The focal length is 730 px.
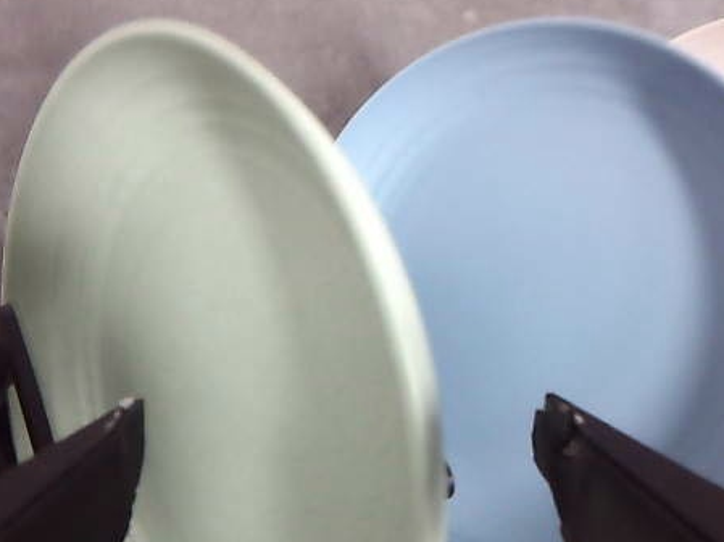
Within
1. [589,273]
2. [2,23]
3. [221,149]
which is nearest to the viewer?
[221,149]

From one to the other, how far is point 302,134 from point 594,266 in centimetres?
16.0

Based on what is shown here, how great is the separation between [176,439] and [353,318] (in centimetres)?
9.2

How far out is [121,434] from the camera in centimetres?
11.6

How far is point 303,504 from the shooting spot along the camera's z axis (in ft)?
0.588

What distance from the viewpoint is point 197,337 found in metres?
0.212

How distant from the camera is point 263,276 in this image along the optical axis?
0.191 metres

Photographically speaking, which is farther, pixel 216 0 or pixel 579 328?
pixel 216 0

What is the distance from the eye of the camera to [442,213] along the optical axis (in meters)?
0.312

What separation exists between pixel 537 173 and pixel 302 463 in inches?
6.36

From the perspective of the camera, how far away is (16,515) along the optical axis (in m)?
0.088

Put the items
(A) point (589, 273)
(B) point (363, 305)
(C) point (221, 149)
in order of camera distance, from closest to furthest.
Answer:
(B) point (363, 305)
(C) point (221, 149)
(A) point (589, 273)

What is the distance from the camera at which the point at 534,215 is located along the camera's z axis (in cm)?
29.0

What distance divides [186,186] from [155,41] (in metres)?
0.041

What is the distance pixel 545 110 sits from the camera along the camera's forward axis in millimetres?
285

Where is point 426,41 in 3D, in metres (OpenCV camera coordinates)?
(0.042, -0.152, 0.485)

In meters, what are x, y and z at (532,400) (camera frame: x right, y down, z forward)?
(0.066, 0.050, 0.285)

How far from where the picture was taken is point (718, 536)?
0.084m

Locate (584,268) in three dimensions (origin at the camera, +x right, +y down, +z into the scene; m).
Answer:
(0.083, -0.001, 0.277)

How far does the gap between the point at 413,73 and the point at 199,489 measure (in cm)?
18.2

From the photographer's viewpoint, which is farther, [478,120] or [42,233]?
[478,120]

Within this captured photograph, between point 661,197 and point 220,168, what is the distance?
6.12 inches

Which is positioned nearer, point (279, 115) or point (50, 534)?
point (50, 534)
